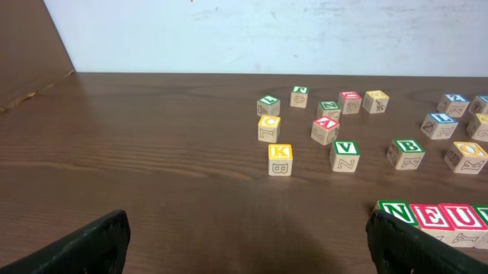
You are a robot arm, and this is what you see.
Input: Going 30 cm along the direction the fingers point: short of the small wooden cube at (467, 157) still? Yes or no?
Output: no
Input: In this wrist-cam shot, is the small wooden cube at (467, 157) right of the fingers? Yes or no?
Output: yes
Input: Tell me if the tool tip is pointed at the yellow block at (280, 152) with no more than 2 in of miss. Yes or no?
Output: no
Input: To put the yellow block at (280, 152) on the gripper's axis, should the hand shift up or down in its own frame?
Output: down
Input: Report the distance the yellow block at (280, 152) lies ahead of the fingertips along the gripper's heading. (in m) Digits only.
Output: 0.209
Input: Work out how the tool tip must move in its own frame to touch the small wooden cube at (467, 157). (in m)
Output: right by 0.276, down by 0.085 and forward by 0.193
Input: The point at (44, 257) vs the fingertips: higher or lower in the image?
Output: lower
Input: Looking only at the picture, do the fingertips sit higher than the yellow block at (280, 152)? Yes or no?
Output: no
